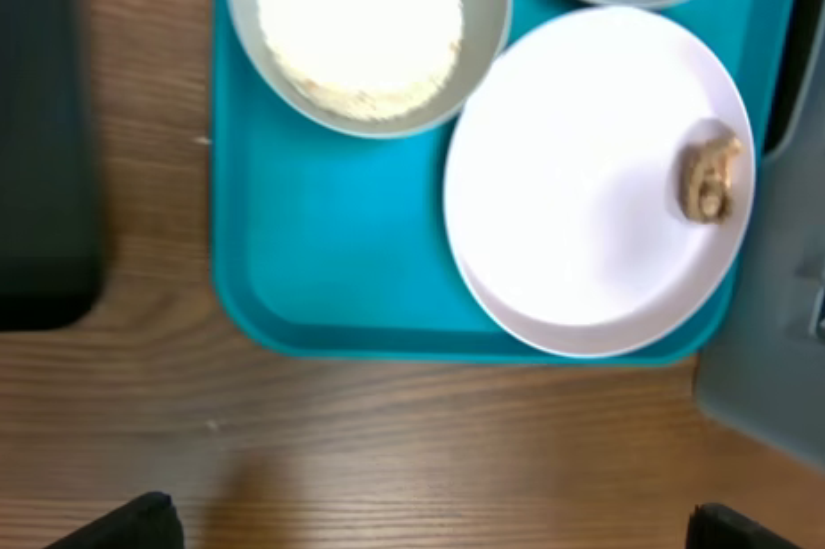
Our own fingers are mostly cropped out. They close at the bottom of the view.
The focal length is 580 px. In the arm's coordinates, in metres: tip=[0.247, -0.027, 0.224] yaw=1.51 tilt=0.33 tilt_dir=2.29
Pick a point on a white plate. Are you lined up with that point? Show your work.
White plate: pixel (588, 264)
Spot straight below the gripper: (334, 285)
Gap right in the picture ≈ 0.149 m
Gap up in the picture ≈ 0.009 m
Picture right, in the arm's axes = (cos(yaw), sin(yaw)) = (cos(1.51), sin(1.51)) = (0.061, 0.998)
Picture up, in the arm's axes = (-sin(yaw), cos(yaw)) = (-0.998, 0.061)
Move = gap right · picture right + gap up · picture up = 0.149 · (0.061, 0.998) + 0.009 · (-0.998, 0.061) = (0.000, 0.149) m
Target = tip + move = (0.247, -0.027) + (0.000, 0.149) = (0.247, 0.122) m
Length of the move = √(0.000² + 0.149²) = 0.149 m
Lined up (within 0.02 m)? 0.149 ≥ 0.02, so no
